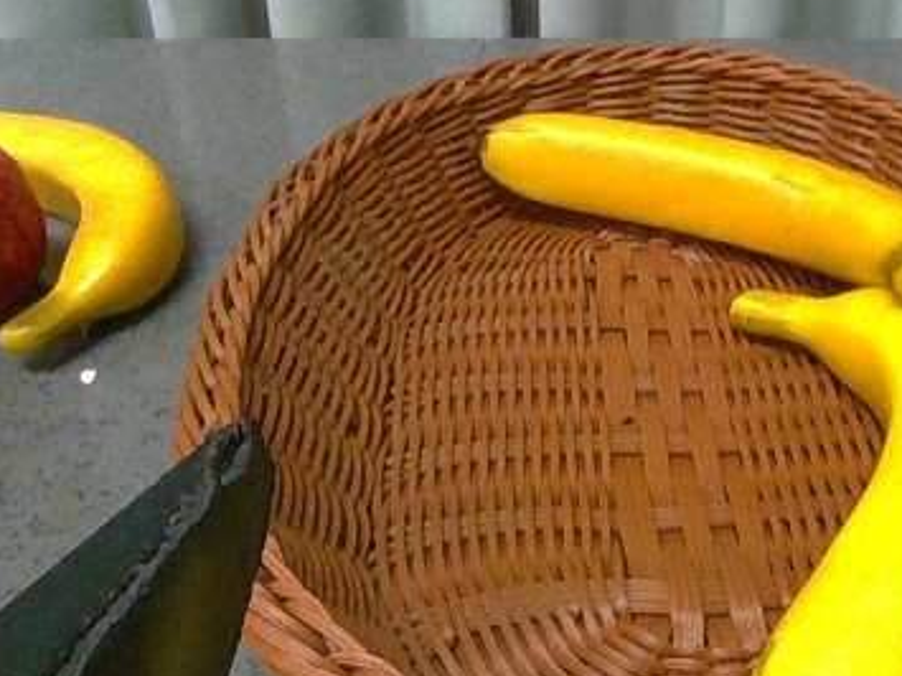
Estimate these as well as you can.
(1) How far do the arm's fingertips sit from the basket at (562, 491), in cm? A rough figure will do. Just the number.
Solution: 20
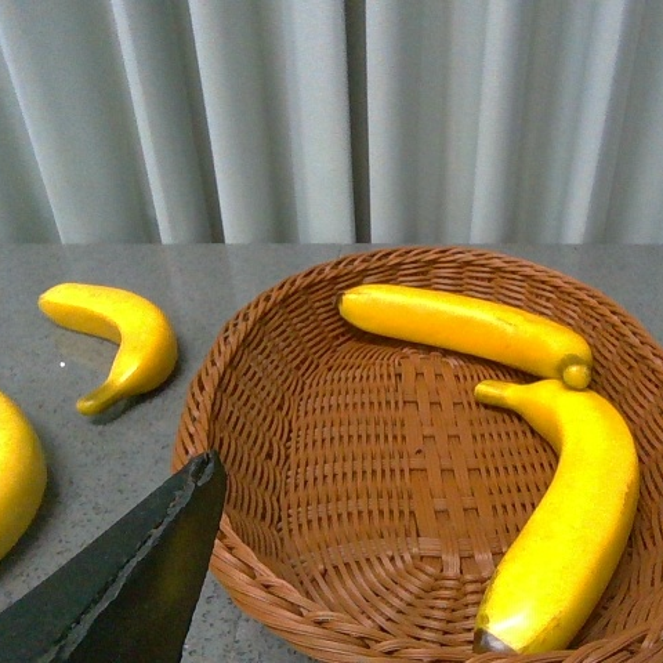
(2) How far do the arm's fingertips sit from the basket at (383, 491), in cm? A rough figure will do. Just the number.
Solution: 20
